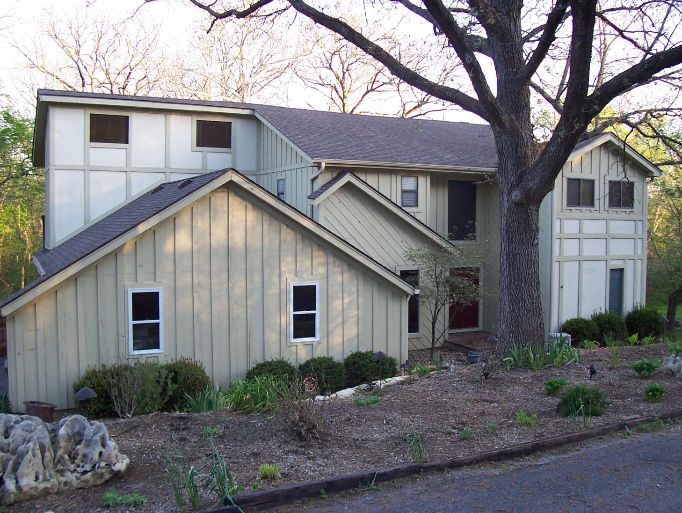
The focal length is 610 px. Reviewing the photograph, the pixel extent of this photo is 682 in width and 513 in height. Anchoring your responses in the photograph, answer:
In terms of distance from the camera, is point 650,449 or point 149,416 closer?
point 650,449

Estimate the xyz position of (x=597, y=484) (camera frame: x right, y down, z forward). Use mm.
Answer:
(2458, 2188, 5891)

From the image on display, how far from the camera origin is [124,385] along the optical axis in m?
9.58

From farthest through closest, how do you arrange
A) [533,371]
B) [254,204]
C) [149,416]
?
[254,204] > [533,371] > [149,416]

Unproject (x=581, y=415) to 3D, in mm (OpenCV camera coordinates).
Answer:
(3091, 2044, 7898)

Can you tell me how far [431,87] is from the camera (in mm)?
11336

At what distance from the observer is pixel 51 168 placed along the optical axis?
56.0ft

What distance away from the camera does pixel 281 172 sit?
18219 mm

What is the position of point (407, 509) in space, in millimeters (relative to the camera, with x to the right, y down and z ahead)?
(585, 2216, 5391)

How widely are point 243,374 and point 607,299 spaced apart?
12.1 m

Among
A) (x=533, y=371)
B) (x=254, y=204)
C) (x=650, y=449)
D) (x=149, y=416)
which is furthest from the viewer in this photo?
(x=254, y=204)

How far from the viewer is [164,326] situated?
1205cm

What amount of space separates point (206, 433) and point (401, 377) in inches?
174

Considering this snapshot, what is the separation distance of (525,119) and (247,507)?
8.59 m

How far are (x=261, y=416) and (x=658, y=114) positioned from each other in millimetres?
9157

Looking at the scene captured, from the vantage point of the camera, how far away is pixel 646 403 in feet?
27.8

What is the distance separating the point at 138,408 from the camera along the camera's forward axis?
378 inches

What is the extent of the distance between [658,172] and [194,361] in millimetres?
15406

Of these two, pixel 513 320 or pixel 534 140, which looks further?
pixel 534 140

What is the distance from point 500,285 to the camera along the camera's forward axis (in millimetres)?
11539

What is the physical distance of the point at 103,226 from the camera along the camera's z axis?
15.4m

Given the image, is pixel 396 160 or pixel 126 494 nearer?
pixel 126 494

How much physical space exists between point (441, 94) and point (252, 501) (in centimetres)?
838
